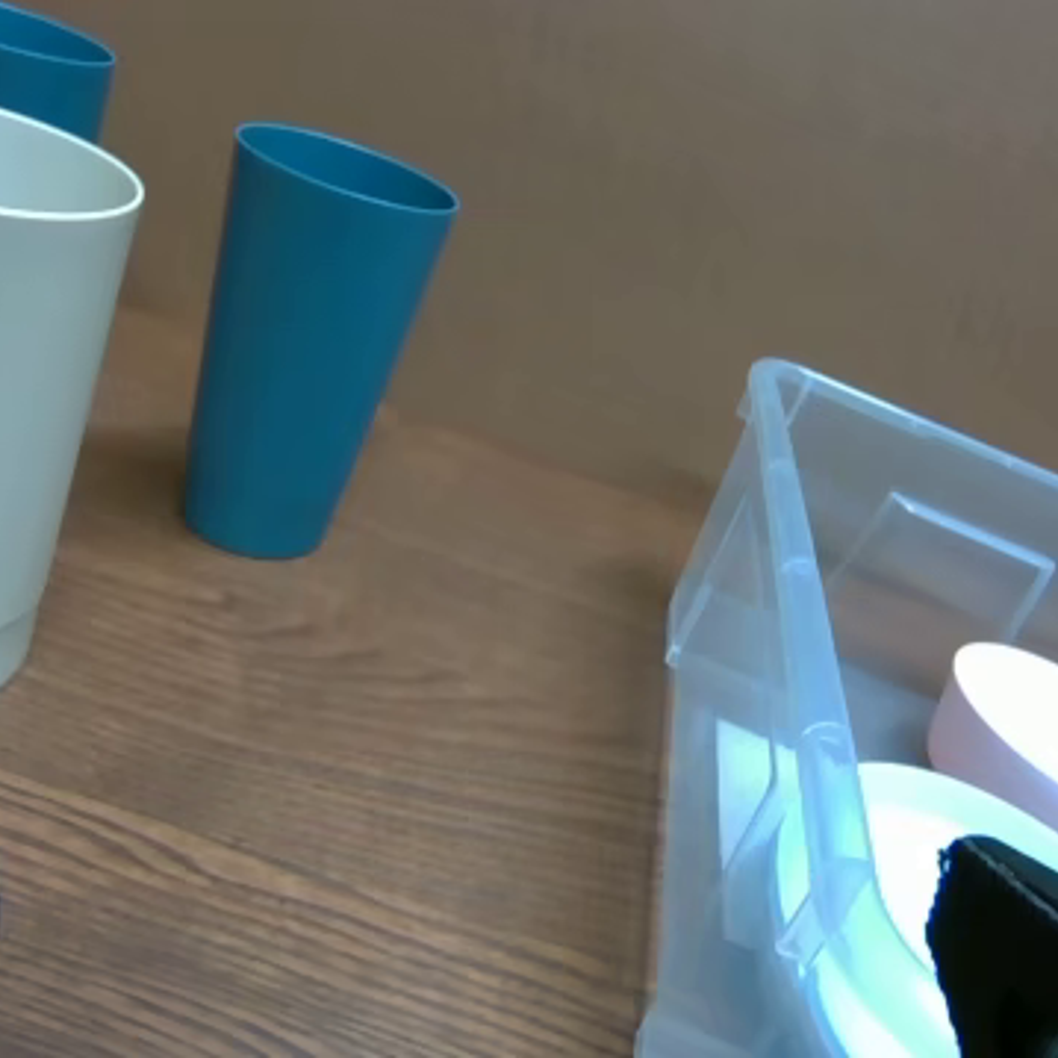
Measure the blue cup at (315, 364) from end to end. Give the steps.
Actual size ≈ 17.8 cm
Opposite edges: (285, 555), (350, 145)
Apparent size = √((350 - 285)² + (555 - 145)²) = 415 px
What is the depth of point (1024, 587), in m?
0.492
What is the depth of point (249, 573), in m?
0.410
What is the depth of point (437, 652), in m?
0.409
